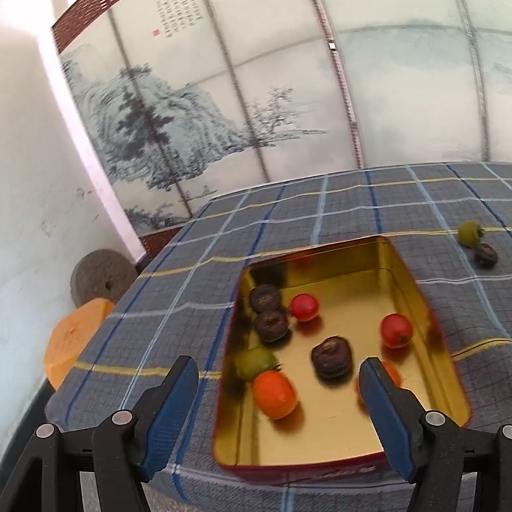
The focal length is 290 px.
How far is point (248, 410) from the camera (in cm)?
24.1
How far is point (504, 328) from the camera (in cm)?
21.4
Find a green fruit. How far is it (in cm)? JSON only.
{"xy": [259, 359], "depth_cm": 24.5}
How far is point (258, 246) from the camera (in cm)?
47.4
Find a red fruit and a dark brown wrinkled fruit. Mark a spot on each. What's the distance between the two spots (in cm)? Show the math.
Red fruit: pixel (395, 328), depth ≈ 23.6 cm
Dark brown wrinkled fruit: pixel (331, 357), depth ≈ 23.7 cm
Offset in the image plane ≈ 6.3 cm
Depth offset = 23.7 - 23.6 = 0.1 cm
Total distance = sqrt(offset in the image plane^2 + depth offset^2) = sqrt(6.3^2 + 0.1^2) = 6.3 cm
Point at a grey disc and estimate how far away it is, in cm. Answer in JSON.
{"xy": [104, 273], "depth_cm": 146.3}
